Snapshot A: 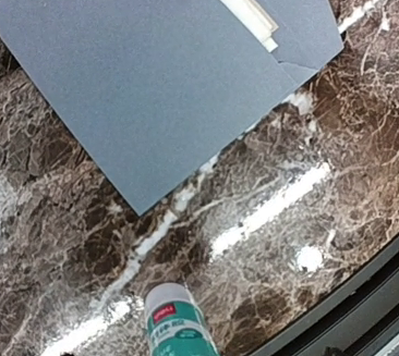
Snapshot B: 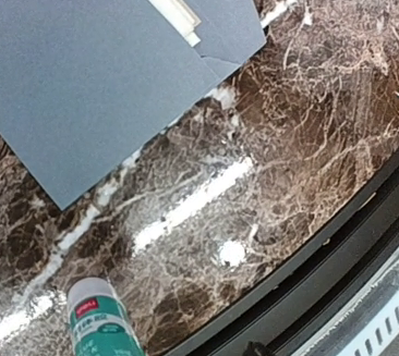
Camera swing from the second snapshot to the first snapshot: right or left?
left
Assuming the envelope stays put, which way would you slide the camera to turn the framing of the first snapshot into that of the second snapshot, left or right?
right
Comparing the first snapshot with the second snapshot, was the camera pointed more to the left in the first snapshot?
yes
